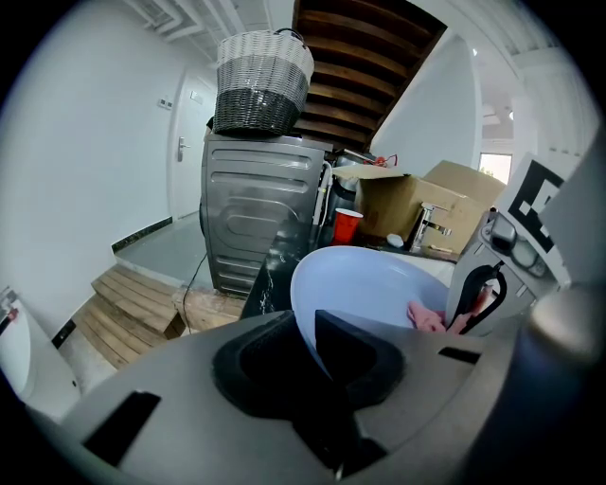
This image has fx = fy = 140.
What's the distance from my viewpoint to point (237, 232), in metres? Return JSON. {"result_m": 0.623}
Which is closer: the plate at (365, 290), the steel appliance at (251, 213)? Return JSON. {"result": "plate"}
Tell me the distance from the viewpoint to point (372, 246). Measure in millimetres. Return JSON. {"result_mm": 384}
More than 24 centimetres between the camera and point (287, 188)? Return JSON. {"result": true}
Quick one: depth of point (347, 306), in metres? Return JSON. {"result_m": 0.172}
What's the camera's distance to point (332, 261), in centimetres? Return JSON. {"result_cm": 22.3}
